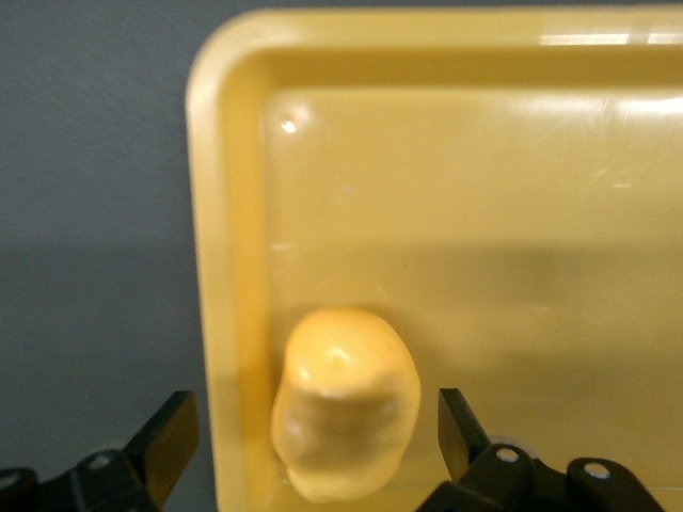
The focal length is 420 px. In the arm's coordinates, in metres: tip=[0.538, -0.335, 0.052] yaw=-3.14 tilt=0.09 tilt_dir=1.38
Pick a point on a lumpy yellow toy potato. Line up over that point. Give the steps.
Lumpy yellow toy potato: pixel (344, 403)
Going straight down, the gripper lands at: (322, 391)
Gap right in the picture ≈ 0.010 m
Gap up in the picture ≈ -0.005 m
Picture right, in the arm's axes = (cos(yaw), sin(yaw)) = (cos(-3.14), sin(-3.14)) = (-1.000, -0.002)
Picture up, in the arm's axes = (-sin(yaw), cos(yaw)) = (0.002, -1.000)
Move = gap right × picture right + gap up × picture up = 0.010 × (-1.000, -0.002) + (-0.005) × (0.002, -1.000) = (-0.010, 0.005) m
Target = tip + move = (0.538, -0.335) + (-0.010, 0.005) = (0.528, -0.330) m
Distance to move = √((-0.010)² + 0.005²) = 0.011 m
Lined up before moving (within 0.02 m)? 0.011 < 0.02, so yes
